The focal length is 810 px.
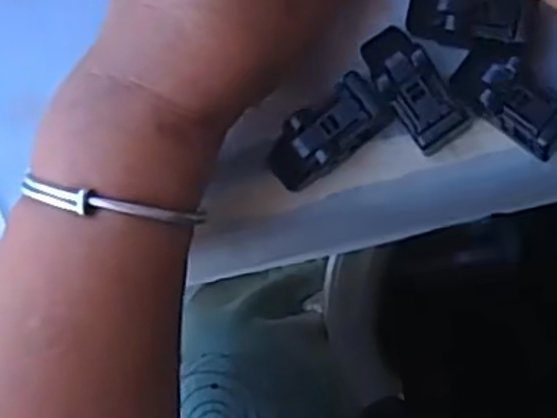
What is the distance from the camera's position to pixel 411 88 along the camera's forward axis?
12.16 inches

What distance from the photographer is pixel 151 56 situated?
11.12 inches

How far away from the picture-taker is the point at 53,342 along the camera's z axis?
273mm

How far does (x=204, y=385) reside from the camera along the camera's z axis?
1.395 ft

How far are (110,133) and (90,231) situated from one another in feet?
0.105

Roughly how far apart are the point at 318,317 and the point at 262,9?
26.4 cm

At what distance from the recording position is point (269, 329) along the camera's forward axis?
46.8 centimetres

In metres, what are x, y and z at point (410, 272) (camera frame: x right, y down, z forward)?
(0.110, 0.052, 0.657)

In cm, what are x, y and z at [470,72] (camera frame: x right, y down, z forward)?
(7.6, -5.3, 31.4)

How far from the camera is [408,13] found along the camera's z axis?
0.322m

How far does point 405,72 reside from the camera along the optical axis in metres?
0.310

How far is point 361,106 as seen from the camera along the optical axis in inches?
12.34

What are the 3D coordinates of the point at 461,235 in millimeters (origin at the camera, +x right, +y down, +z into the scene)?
(152, 21, 653)

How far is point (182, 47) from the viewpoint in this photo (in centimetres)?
28.1
